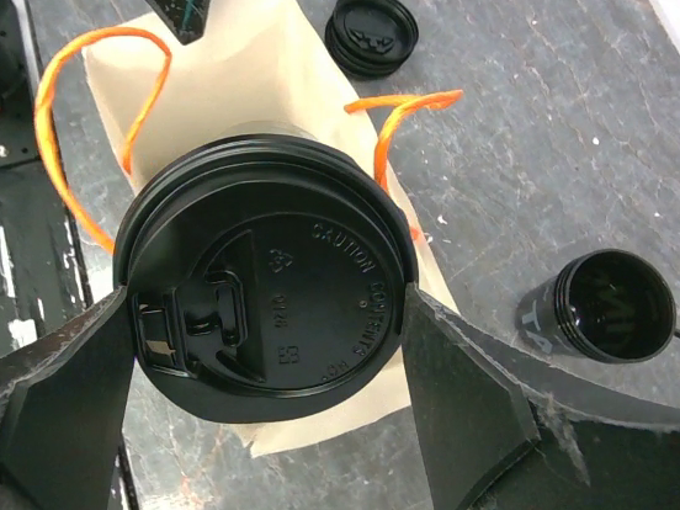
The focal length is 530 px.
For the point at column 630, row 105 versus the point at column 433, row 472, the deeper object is the point at column 630, row 105.
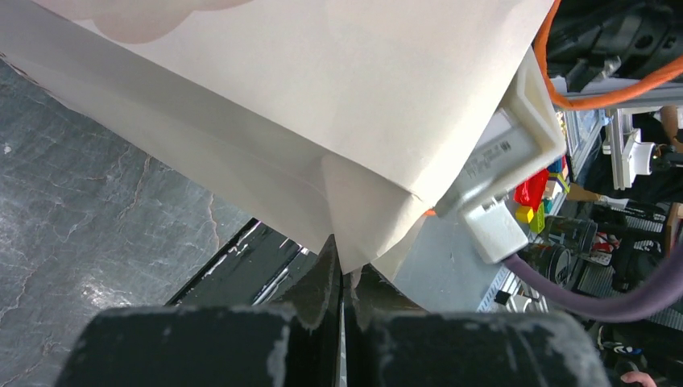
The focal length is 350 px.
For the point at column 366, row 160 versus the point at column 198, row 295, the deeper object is the point at column 198, row 295.
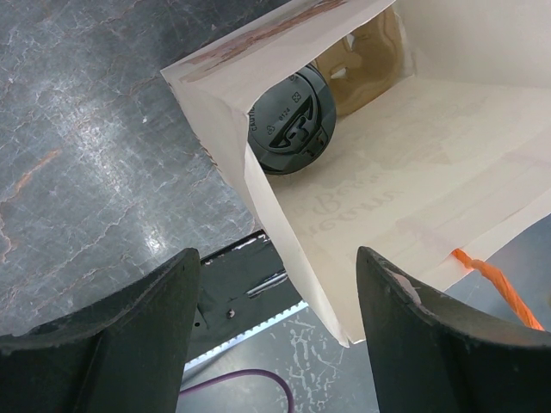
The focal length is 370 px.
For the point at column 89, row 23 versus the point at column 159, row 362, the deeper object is the point at column 89, row 23.
